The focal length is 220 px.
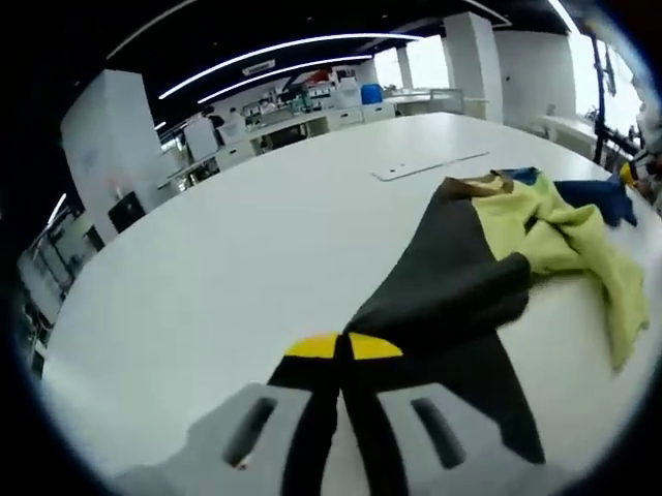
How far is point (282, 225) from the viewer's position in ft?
0.99

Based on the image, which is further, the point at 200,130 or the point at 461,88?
the point at 461,88

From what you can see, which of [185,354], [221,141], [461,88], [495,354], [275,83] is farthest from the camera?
[275,83]

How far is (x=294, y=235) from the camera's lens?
276 mm

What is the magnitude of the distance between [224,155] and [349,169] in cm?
179.1

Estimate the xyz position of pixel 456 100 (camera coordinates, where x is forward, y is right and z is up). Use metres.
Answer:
(1.900, 1.363, 1.694)

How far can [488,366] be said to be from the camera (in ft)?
0.34

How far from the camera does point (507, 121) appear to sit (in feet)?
10.40

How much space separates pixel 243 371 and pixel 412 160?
1.420 feet

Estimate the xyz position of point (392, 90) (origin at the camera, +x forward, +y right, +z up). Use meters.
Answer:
(4.286, 1.260, 3.770)

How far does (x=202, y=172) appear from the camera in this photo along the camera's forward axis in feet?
8.10

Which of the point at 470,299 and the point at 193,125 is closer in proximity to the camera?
the point at 470,299

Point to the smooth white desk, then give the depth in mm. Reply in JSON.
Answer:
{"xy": [238, 258], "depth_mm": 263}

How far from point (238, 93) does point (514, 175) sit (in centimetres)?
660.1

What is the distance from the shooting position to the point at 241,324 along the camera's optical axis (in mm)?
179

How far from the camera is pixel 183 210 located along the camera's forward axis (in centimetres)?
52.7

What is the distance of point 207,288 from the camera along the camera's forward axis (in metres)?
0.23

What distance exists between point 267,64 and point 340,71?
6.508ft
